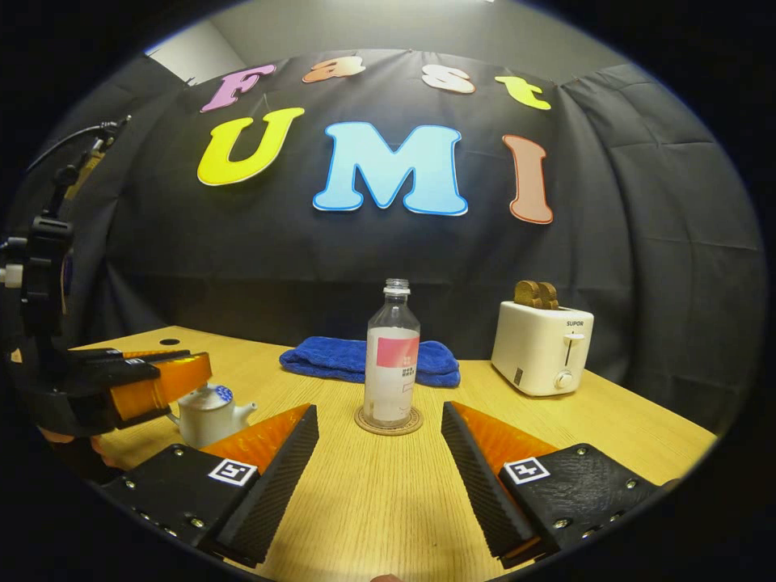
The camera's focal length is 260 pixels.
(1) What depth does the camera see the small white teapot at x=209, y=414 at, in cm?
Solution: Estimated at 16.4 centimeters.
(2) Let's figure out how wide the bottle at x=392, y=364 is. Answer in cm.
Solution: Looks like 5.1 centimeters.
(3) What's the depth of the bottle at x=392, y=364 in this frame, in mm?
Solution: 248 millimeters, roughly.
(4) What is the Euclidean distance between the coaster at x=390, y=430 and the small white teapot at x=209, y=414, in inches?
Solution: It's about 7.7 inches.
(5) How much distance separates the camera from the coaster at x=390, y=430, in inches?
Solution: Roughly 10.3 inches from the viewpoint.
